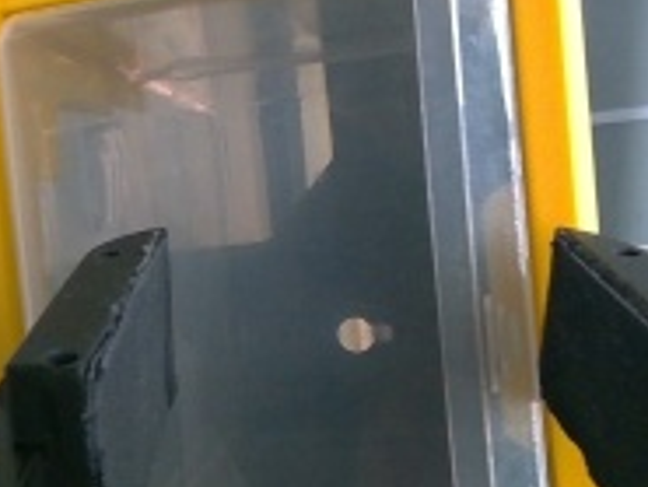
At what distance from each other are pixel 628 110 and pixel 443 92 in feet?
6.450

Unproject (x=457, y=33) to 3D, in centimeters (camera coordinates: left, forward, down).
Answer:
(-1.7, 10.0, -2.8)

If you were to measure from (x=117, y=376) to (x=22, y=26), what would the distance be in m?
0.076

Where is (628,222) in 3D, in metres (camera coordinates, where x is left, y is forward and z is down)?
(-0.766, 1.944, -0.053)

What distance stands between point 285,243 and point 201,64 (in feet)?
0.097

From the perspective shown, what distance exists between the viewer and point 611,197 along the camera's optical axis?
6.371 ft

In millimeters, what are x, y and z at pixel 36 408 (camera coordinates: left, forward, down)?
(27, 71, 16)

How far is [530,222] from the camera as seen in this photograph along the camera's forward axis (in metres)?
0.099

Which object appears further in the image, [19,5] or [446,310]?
[19,5]

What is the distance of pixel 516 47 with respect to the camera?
0.353 ft

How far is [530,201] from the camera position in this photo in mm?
104

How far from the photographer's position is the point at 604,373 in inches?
3.25

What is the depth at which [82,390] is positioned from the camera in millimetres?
71

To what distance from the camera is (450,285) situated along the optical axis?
0.103 meters

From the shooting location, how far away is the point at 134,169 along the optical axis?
0.376 ft

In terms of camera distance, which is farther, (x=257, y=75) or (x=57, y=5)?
(x=57, y=5)

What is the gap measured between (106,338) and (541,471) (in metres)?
0.062

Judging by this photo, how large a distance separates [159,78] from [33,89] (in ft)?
0.085

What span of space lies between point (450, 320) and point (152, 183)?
0.048m

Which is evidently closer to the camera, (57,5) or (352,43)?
(352,43)

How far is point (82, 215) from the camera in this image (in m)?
0.128
